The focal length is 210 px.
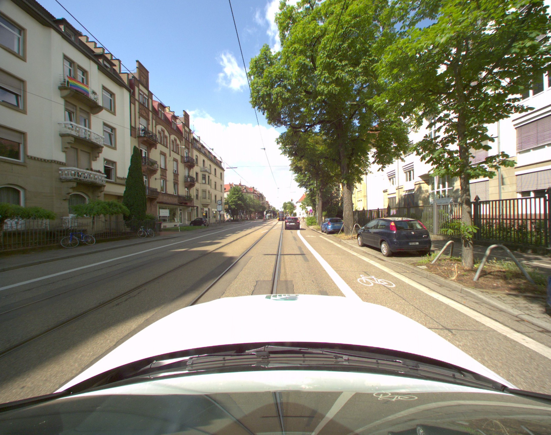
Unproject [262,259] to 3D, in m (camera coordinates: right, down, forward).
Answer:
(-0.60, 1.51, 7.37)

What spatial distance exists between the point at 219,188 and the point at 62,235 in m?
43.5

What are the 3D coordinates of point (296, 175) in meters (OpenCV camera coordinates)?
(2.92, -6.92, 35.42)

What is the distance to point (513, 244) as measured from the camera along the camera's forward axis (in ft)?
25.5

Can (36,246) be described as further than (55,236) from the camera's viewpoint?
No

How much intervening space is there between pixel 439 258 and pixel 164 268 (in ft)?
28.0

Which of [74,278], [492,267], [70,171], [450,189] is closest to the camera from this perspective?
[492,267]

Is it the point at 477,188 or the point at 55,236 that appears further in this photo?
the point at 477,188

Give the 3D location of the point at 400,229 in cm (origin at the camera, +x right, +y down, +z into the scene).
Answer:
(455, 49, 773)

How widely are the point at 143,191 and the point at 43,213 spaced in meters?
6.86

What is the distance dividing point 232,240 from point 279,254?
258 inches

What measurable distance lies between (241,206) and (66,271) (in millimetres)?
72210

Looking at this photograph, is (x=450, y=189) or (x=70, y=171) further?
(x=450, y=189)

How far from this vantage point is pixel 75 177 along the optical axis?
663 inches

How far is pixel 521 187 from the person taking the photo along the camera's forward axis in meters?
12.7

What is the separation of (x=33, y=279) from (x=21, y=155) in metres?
14.9

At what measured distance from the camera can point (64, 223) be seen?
52.1 feet

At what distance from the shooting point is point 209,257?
26.5 feet

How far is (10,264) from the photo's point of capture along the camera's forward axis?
7100 millimetres

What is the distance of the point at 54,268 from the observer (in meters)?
6.79

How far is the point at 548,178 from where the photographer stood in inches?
449

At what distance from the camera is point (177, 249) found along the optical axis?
34.3 ft

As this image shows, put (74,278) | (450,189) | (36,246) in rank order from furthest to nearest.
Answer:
(450,189) > (36,246) > (74,278)
